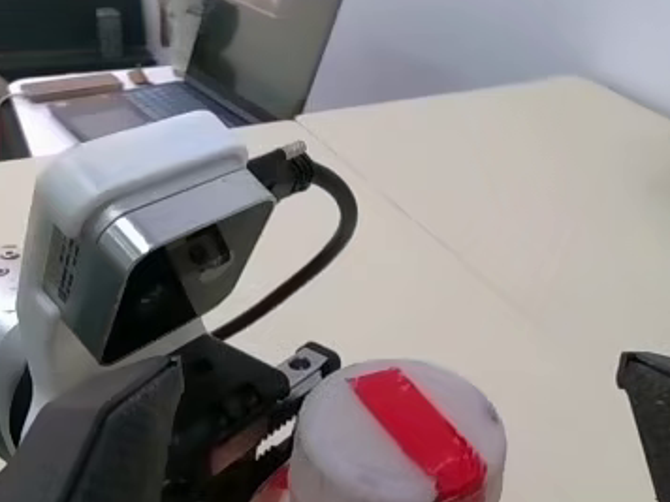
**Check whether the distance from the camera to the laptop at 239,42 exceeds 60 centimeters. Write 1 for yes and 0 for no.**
1

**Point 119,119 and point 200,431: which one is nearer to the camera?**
Point 200,431.

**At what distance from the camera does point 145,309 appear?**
15.7 centimeters.

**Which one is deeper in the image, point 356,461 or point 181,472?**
Point 181,472.

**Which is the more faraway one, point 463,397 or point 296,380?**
Point 296,380.

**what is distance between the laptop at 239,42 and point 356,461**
112.0 centimeters.

